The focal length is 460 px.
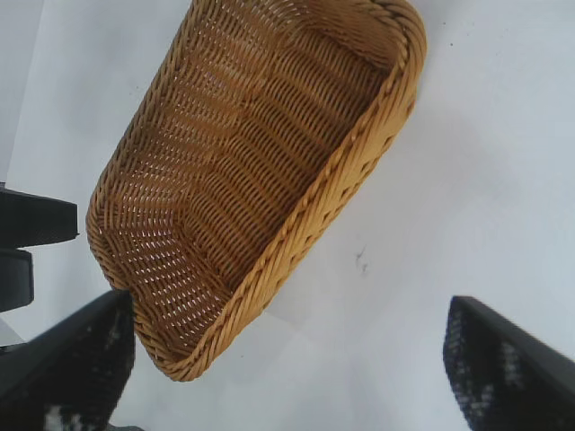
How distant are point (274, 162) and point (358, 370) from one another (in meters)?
0.171

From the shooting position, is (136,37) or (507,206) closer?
(507,206)

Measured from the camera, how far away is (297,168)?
0.364m

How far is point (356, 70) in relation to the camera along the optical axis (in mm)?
335

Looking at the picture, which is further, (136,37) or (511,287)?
(136,37)

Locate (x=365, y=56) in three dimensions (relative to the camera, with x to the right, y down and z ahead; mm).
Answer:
(54, -106, 325)

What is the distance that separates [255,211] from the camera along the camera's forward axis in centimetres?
38.6

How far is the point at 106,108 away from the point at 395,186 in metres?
0.355

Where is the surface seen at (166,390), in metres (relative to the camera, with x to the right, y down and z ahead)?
(-0.114, 0.173, 0.442)

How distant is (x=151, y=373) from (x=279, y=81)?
305 mm

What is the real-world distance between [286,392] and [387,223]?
6.15 inches

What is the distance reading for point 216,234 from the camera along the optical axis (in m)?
0.413

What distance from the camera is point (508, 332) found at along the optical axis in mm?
98

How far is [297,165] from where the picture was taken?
364mm

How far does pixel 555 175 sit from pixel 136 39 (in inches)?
16.44

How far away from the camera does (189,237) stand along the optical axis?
43.3 centimetres

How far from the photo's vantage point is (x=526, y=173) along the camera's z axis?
27.1 cm

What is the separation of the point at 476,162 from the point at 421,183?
36mm

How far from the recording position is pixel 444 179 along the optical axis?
298mm

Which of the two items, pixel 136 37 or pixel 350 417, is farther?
pixel 136 37

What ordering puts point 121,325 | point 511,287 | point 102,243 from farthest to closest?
point 102,243 → point 511,287 → point 121,325

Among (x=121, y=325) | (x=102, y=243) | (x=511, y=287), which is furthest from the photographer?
(x=102, y=243)

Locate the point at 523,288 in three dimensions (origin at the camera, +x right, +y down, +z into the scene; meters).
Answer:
(0.136, 0.047, 0.271)
